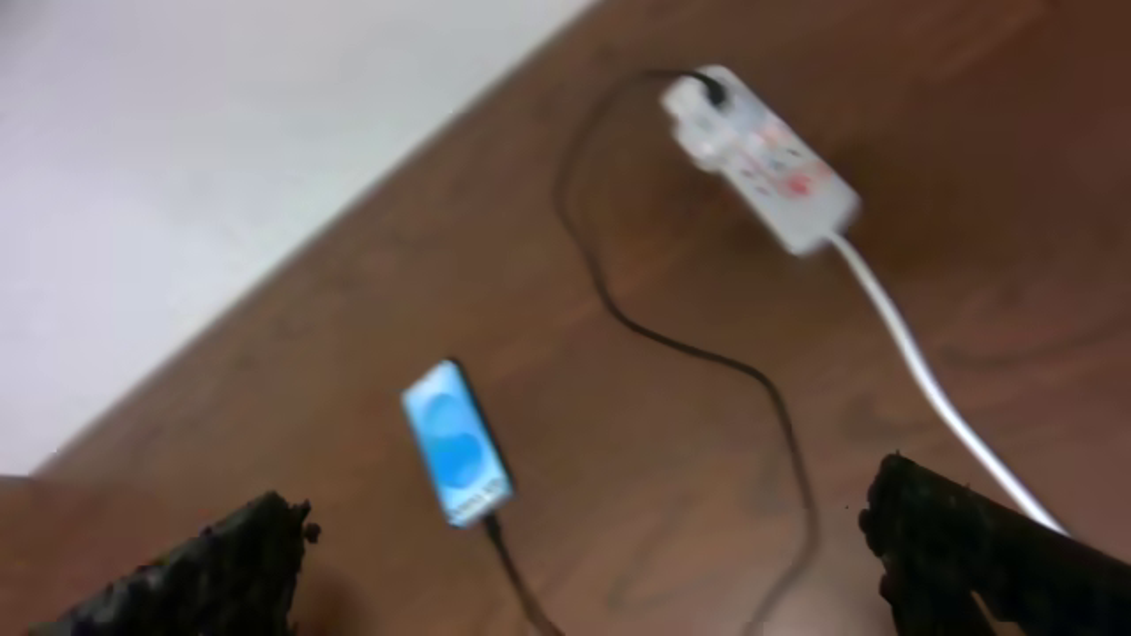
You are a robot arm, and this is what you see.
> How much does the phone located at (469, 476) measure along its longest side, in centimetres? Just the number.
16
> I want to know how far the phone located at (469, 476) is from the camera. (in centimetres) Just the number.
55
